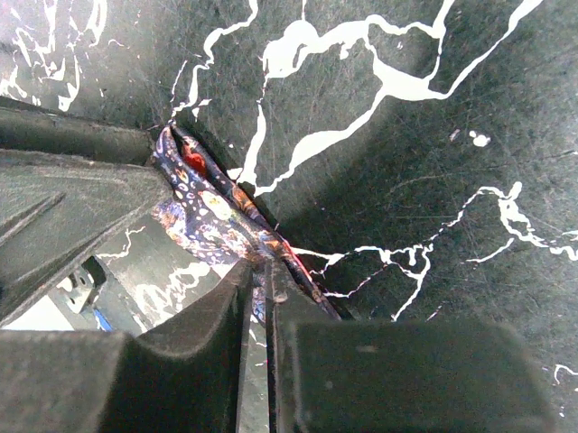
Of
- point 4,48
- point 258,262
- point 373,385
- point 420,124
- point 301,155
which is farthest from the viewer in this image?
point 4,48

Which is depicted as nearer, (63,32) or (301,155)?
(301,155)

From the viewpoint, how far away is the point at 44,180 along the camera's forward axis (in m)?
0.12

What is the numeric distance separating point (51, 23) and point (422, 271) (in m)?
0.18

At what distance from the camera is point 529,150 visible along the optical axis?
9.1 cm

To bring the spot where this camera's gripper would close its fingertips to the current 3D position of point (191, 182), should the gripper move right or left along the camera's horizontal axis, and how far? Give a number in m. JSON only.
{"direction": "left", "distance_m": 0.024}

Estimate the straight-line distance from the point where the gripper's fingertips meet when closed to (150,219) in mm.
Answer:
72

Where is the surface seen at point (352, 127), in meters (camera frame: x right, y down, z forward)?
(0.018, -0.025, 0.113)

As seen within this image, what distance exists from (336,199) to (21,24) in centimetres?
17.5

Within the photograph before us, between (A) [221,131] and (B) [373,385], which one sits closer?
(B) [373,385]

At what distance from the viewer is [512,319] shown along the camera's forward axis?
11.1 centimetres

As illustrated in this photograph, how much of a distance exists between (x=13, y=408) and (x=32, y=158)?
111mm

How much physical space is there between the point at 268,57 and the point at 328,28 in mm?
21

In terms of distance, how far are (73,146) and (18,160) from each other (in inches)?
1.31

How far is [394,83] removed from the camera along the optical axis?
0.10 m

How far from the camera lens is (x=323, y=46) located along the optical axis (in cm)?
10.7

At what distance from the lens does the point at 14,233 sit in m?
0.12

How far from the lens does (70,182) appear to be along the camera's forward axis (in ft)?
0.40

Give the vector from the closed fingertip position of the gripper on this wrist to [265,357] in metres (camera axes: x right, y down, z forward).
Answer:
(0.001, 0.048, 0.037)

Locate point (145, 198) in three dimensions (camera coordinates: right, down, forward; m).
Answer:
(-0.052, -0.006, 0.140)

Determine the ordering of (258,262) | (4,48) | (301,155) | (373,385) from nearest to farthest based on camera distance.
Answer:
(373,385) < (301,155) < (258,262) < (4,48)

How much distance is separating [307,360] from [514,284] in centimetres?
9.2

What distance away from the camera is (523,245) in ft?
0.33

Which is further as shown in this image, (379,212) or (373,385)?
(379,212)

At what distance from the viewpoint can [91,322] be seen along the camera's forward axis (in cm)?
29.0

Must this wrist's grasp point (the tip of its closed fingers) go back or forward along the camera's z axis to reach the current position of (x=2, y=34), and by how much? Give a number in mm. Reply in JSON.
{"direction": "forward", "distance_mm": 45}

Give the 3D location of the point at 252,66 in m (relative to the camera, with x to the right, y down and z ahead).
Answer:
(-0.012, -0.047, 0.122)
